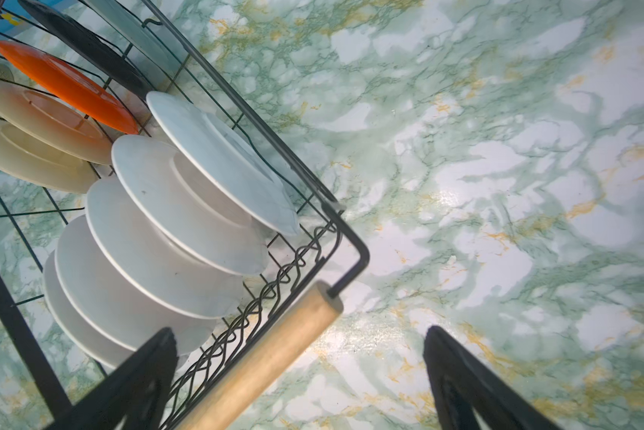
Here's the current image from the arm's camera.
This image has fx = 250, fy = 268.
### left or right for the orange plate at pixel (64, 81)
With the gripper as reference, the orange plate at pixel (64, 81) sits to the left.

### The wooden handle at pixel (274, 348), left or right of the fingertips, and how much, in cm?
With respect to the gripper tips, the lateral displacement of the wooden handle at pixel (274, 348) is 1.2 cm to the left.

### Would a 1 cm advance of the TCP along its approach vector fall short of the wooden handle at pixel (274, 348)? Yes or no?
Yes.

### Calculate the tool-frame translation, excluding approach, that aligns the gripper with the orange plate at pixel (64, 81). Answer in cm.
The in-plane displacement from the gripper axis to the orange plate at pixel (64, 81) amounts to 23.6 cm to the left and 6.8 cm up.

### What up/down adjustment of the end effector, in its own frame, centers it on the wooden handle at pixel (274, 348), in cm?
The gripper's vertical error to the wooden handle at pixel (274, 348), expressed in its own frame, is 4.3 cm down.

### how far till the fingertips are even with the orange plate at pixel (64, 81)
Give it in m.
The orange plate at pixel (64, 81) lies ahead of the gripper tips, along the gripper axis, by 0.221 m.

